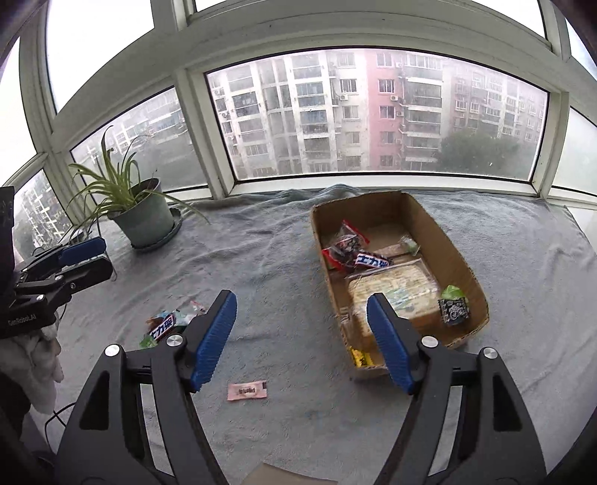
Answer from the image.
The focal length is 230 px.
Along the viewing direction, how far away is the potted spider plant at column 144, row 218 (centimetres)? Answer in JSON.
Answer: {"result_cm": 39.6}
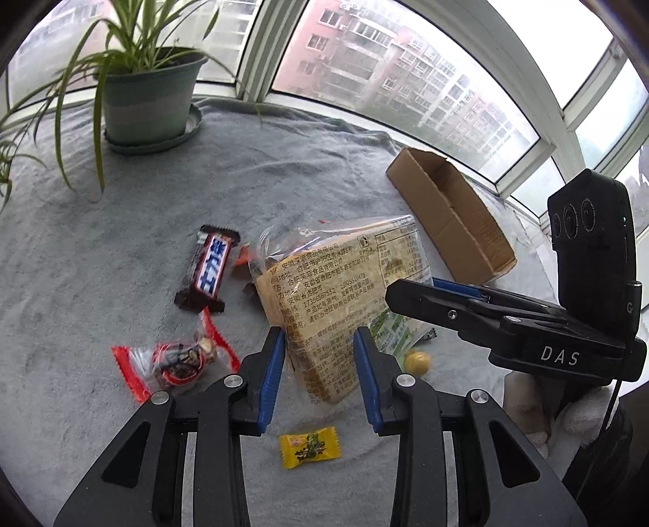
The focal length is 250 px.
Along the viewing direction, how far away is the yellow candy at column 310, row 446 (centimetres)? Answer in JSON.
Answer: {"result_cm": 14.8}
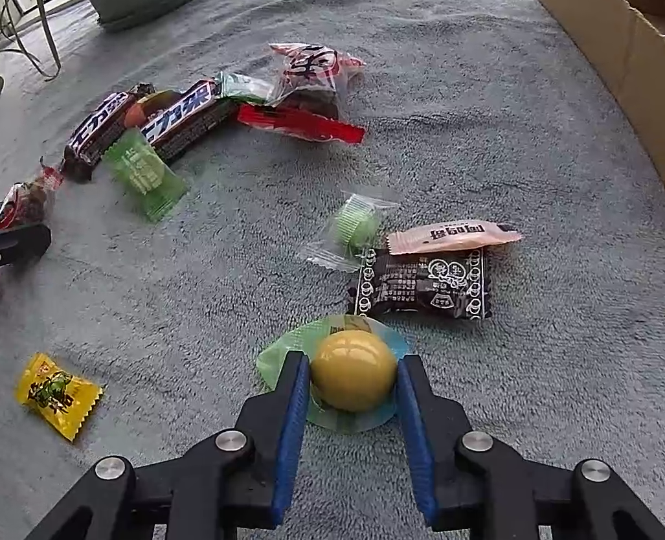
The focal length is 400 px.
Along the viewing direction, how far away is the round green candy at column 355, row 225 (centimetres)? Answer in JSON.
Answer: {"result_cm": 14.8}
